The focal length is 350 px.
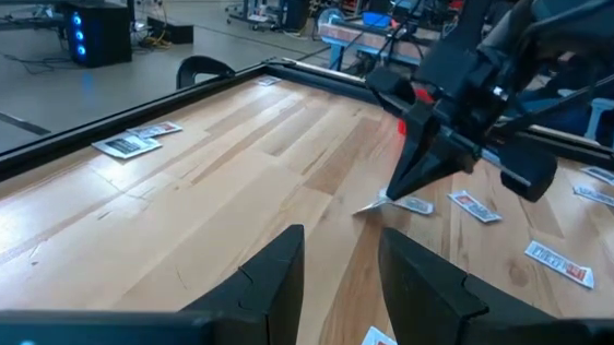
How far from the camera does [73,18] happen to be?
276.2cm

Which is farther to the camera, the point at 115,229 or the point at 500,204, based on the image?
the point at 500,204

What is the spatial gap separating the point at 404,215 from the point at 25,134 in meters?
2.18

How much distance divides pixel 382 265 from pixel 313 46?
415.5 centimetres

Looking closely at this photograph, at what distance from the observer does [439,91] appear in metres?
0.28

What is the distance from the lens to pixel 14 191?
333mm

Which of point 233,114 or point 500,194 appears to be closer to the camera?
point 500,194

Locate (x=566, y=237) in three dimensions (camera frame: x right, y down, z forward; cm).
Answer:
(30.7, 7.7, 40.4)

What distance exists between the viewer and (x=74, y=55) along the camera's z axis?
2.91 metres

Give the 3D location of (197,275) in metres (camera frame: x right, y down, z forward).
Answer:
(-0.086, 0.081, 0.275)

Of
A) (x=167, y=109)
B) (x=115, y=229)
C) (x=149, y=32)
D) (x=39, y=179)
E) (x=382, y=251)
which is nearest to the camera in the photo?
(x=382, y=251)

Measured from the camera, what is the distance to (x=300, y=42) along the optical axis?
4.10m

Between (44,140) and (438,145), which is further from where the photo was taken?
(44,140)

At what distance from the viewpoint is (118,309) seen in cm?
24.1

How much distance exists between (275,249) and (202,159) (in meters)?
0.36

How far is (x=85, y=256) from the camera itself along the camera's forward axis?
277mm

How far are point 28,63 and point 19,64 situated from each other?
0.07 metres

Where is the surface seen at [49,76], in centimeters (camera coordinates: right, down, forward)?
(-186.1, -69.1, 261.1)

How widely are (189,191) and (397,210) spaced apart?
0.742 ft

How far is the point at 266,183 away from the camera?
1.319ft

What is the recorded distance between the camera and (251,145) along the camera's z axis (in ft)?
1.58

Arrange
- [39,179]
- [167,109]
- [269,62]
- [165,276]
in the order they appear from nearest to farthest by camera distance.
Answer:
[165,276] < [39,179] < [167,109] < [269,62]

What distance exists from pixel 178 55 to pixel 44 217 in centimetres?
366.2
